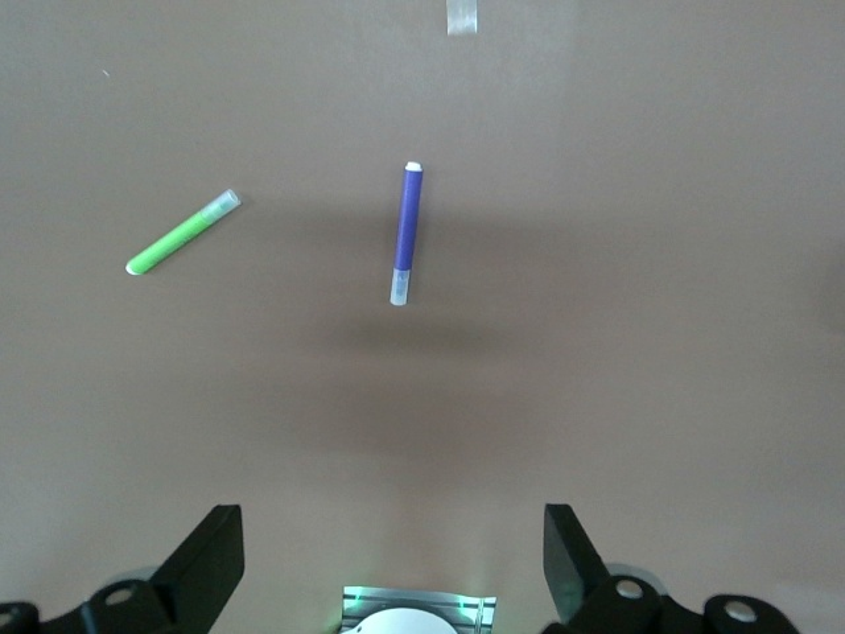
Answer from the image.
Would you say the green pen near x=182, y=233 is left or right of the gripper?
left
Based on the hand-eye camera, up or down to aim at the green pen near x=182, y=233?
up
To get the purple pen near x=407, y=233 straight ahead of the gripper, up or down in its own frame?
up
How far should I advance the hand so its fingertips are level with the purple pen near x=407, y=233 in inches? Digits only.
12.3
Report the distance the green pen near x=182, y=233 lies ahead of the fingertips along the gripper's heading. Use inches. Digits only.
12.6
